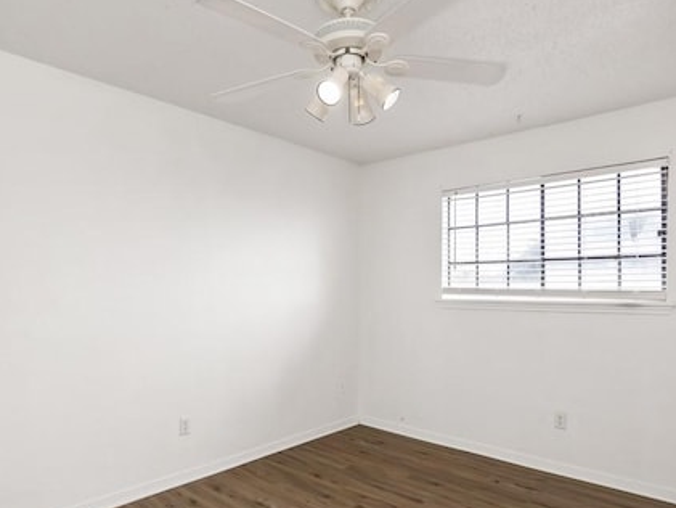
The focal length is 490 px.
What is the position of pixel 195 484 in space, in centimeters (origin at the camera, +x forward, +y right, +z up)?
(324, -98, -158)

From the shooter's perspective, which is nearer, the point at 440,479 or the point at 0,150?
the point at 0,150

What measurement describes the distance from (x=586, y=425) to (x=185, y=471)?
9.34 feet

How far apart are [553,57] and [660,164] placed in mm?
1261

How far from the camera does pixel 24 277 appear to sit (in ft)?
8.54

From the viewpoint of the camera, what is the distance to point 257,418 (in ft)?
12.6

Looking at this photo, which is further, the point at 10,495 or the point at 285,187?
the point at 285,187

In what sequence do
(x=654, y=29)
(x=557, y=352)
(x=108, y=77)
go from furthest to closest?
(x=557, y=352)
(x=108, y=77)
(x=654, y=29)

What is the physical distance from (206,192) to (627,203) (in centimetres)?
293

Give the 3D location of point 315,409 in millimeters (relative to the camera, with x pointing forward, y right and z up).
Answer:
(4357, -208, -1408)

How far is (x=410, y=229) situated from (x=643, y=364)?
2.09 m

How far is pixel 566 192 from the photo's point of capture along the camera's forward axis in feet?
12.3

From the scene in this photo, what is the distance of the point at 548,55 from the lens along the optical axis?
2.66 m

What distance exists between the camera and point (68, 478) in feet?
8.90

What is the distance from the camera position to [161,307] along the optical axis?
10.6ft

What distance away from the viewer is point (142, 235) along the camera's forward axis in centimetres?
314

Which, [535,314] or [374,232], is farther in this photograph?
[374,232]

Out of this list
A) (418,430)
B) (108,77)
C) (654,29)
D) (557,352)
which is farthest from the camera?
(418,430)

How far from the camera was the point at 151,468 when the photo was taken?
310 centimetres

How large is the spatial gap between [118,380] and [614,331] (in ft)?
10.9

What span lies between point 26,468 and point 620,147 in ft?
13.7

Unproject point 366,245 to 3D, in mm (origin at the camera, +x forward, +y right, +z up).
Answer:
(4867, 279, 78)

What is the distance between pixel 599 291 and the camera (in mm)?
3539
